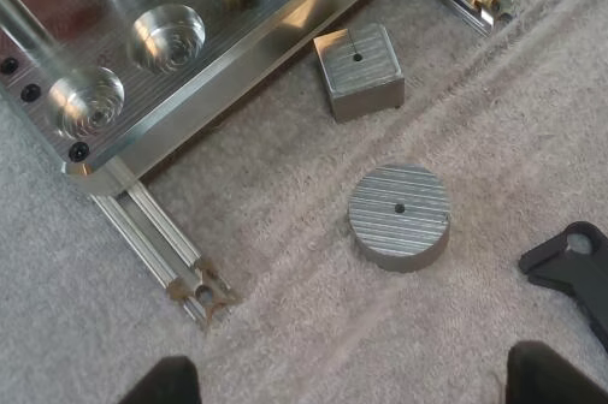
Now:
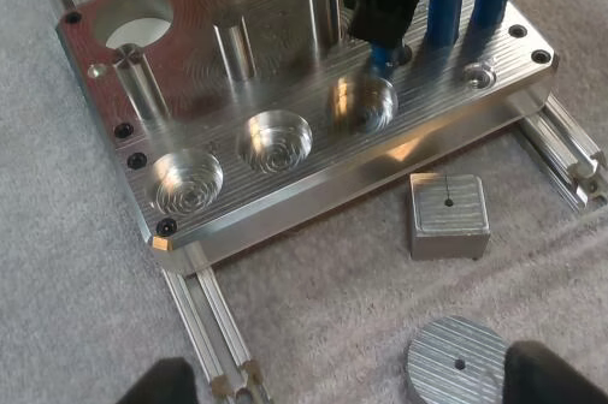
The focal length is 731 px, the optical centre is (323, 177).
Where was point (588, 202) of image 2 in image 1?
[494, 23]
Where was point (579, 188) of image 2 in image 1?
[483, 11]
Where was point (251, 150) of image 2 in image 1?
[147, 55]
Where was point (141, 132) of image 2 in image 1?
[27, 63]
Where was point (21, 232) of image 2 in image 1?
out of view
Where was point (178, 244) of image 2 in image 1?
[96, 165]
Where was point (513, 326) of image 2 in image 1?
[446, 160]
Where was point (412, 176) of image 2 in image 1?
[316, 40]
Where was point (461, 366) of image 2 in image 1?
[401, 209]
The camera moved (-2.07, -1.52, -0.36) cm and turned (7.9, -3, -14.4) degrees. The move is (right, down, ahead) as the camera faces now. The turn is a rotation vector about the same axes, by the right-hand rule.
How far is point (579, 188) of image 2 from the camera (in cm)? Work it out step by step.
In image 1: (483, 11)
Lens distortion: small
With the camera's turn undone = (483, 11) rotated by (-7.9, 3, 14.4) degrees = (544, 161)
Disparity in x = 544 - 579 = -35 px
Pixels from centre = 544 - 323 = 221 px
Depth = (focal length · move right - pixels from centre · move ahead) / disparity = (731 · (-2.07) - 221 · (-0.36)) / (-35) = (-1513.17 - (-79.56)) / (-35) = -1433.61 / (-35) = 41.0 cm
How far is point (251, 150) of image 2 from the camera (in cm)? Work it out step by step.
In image 1: (147, 55)
Lens distortion: small
With the camera's turn undone = (147, 55) rotated by (-7.9, 3, 14.4) degrees = (212, 123)
Disparity in x = 212 - 251 = -39 px
Pixels from centre = 212 - 323 = -111 px
Depth = (focal length · move right - pixels from centre · move ahead) / disparity = (731 · (-2.07) - (-111) · (-0.36)) / (-39) = (-1513.17 - 39.96) / (-39) = -1553.13 / (-39) = 39.8 cm
